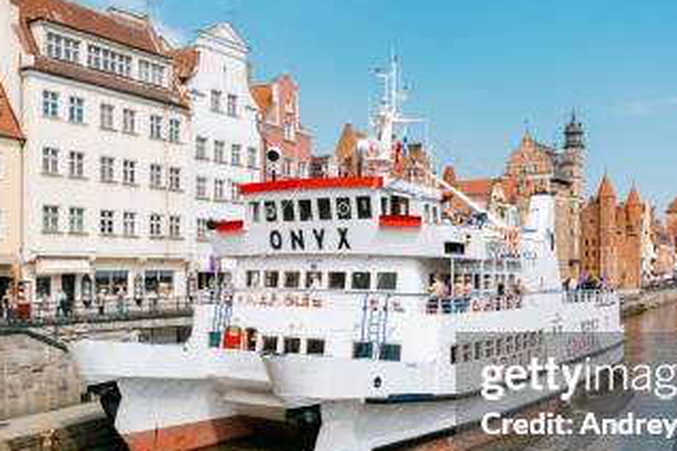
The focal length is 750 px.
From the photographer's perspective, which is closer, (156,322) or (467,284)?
(467,284)

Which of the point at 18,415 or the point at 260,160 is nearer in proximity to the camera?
the point at 18,415

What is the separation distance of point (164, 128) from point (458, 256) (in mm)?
22502

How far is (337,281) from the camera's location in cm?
2471

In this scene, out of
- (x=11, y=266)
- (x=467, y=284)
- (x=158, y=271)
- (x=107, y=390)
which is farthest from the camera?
(x=158, y=271)

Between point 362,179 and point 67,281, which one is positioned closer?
point 362,179

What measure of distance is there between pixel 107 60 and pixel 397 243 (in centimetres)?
2293

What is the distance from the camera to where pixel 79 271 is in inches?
1421

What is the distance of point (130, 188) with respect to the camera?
39531mm

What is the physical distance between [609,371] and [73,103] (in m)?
31.6

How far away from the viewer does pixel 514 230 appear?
31.4 meters

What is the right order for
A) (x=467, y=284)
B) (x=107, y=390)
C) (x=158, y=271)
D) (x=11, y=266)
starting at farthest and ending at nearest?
(x=158, y=271)
(x=11, y=266)
(x=467, y=284)
(x=107, y=390)

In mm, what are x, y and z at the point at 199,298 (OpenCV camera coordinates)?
(-4792, 2543, 25552)

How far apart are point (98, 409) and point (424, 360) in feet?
40.1

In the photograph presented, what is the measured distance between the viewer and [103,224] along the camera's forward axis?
38.0 metres

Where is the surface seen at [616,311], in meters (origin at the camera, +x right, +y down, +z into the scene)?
(16.52, 5.16, 44.16)

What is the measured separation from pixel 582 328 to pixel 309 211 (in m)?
18.2

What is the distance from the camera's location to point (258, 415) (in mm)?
24048

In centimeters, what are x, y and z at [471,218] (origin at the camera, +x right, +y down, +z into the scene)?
(514, -27, 2881)

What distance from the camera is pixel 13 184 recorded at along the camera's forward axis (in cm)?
3406

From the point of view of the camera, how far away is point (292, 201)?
25.1 meters

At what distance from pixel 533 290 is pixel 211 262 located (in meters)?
19.0

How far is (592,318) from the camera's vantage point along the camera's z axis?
38.1 m
